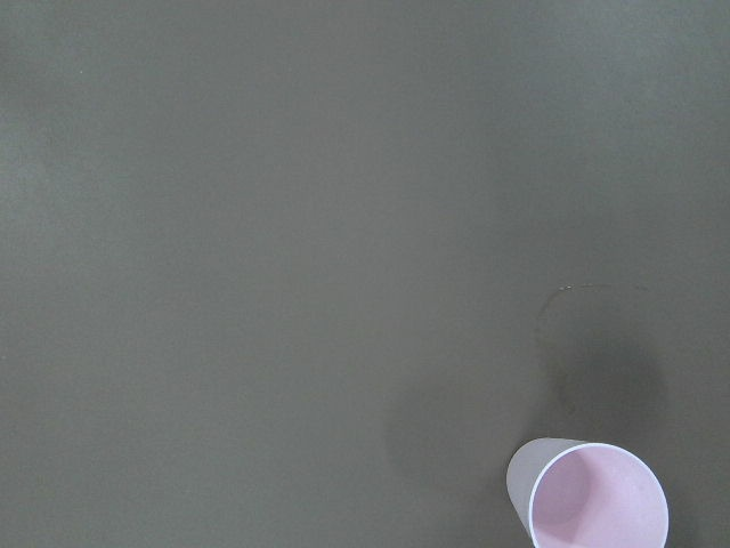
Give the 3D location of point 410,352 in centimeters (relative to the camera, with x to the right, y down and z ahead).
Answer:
(3.1, 5.3, 37.2)

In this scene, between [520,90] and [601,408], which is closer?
[601,408]

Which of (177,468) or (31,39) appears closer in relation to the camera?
(177,468)

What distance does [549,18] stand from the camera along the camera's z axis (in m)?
0.408

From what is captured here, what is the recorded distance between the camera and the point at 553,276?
38.1 centimetres

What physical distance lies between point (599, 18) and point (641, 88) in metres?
0.064

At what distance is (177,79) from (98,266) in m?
0.150

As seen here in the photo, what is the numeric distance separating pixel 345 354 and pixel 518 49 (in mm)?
264

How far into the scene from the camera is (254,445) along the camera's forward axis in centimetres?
36.1

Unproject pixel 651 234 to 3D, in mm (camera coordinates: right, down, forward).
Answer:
(209, -31, 387)

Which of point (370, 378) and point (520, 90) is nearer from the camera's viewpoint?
point (370, 378)

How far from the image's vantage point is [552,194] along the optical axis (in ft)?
1.277

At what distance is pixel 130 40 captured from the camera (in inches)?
15.70

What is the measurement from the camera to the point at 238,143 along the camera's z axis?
1.279 ft

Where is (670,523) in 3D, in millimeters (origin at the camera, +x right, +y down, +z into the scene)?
(208, 168, 360)

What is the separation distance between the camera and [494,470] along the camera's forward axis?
0.362 m

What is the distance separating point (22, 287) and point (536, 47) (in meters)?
0.416

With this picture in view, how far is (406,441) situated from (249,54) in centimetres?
30.5

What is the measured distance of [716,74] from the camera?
1.327 feet

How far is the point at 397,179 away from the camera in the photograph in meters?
0.388

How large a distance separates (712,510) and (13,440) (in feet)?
1.576
